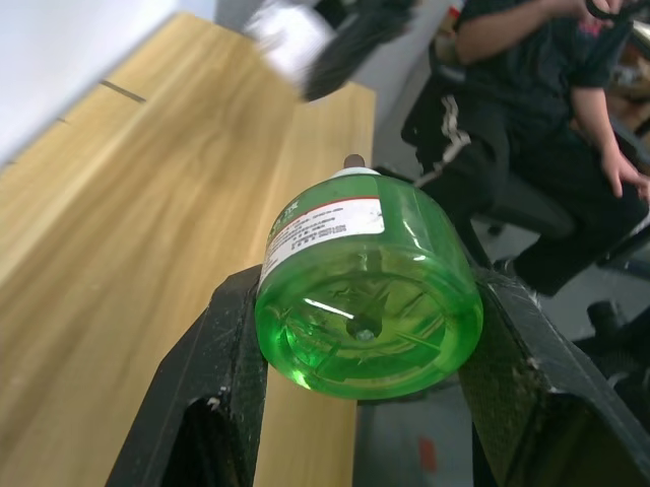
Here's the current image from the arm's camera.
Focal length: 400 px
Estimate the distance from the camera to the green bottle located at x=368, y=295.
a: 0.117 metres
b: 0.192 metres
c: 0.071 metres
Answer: c
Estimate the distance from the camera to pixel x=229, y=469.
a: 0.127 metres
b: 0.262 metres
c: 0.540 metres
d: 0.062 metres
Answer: d
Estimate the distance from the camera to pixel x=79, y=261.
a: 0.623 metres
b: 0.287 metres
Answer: b
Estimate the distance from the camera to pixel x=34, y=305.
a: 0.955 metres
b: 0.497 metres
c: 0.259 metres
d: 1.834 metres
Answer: c
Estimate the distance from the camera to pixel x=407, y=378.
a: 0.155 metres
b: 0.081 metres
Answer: b
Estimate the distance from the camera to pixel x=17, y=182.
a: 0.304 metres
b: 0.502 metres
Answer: a
